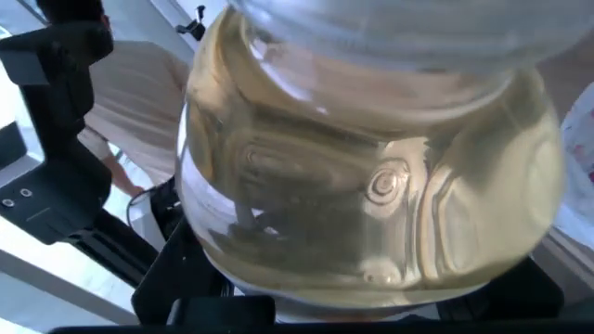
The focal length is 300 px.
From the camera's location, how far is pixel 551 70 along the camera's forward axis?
0.725m

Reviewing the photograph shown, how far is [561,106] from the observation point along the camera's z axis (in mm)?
651
